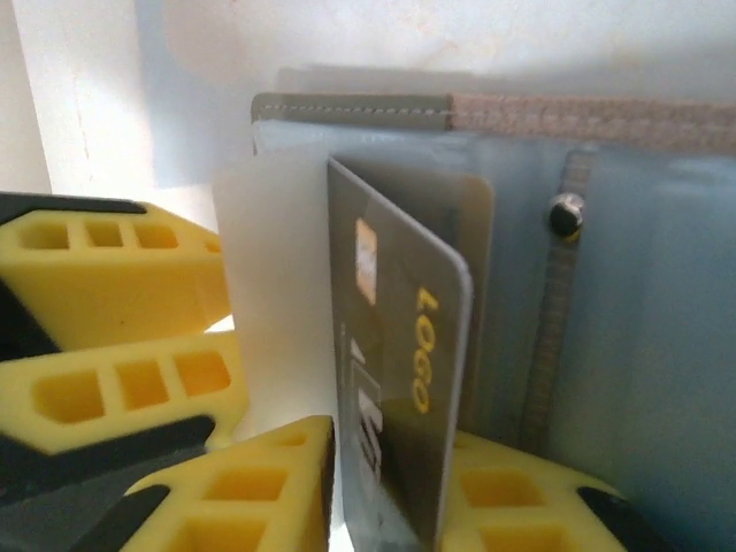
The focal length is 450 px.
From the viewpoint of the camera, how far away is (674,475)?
60 mm

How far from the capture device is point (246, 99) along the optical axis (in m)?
0.129

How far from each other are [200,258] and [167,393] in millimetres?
43

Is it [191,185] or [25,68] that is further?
[25,68]

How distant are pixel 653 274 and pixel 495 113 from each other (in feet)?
0.111

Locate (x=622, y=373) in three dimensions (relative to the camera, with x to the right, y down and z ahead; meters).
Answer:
(0.035, 0.013, 0.062)

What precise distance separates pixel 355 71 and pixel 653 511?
0.092 metres

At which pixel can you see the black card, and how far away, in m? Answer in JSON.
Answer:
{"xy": [391, 380], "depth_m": 0.068}

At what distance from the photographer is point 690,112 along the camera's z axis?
0.174ft

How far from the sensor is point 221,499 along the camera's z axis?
68 millimetres

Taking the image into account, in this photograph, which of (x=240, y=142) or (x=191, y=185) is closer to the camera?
(x=240, y=142)

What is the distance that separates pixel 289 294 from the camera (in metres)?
0.091

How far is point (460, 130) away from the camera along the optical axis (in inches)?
3.05

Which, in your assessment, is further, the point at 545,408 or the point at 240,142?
the point at 240,142

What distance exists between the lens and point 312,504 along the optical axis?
0.065 meters

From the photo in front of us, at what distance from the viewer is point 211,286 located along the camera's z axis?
0.415 ft

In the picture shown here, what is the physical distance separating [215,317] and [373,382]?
0.074 metres

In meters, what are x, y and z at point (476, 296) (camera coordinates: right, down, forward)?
(0.019, 0.003, 0.076)
